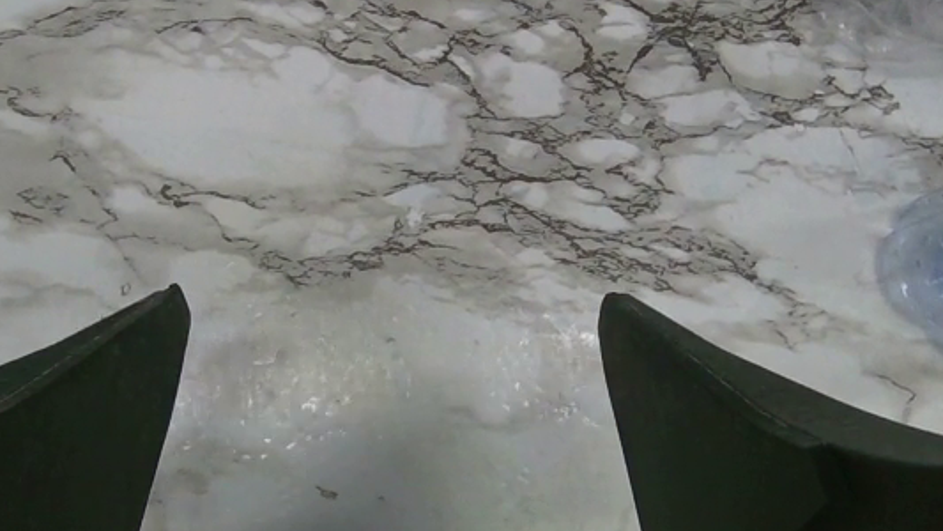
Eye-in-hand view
How far do the arm's fingertips sit from the blue-labelled bottle at pixel (931, 259) in inches? Leave out the unit. Answer: 7.8
